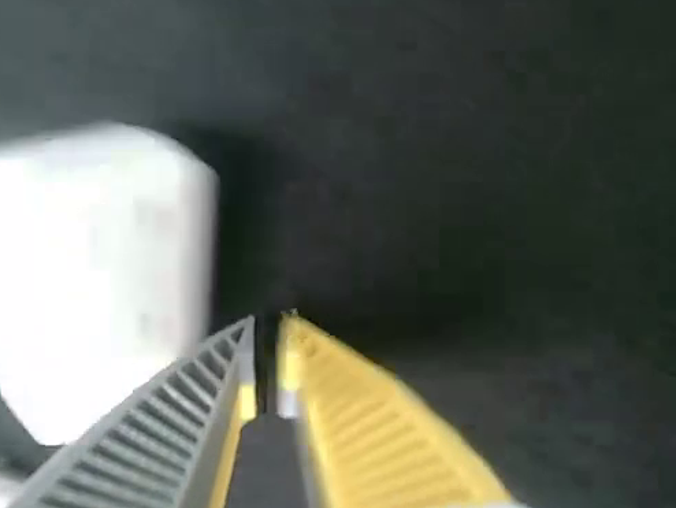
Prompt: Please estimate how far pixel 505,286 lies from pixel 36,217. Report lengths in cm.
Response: approx. 8.7 cm

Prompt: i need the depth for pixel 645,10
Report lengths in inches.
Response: approx. 3.9 in

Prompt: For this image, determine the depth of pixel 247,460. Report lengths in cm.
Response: approx. 13.7 cm

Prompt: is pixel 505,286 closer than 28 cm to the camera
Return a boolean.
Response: true

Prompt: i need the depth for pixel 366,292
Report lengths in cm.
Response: approx. 12.3 cm

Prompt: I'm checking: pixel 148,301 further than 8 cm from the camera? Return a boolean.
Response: true

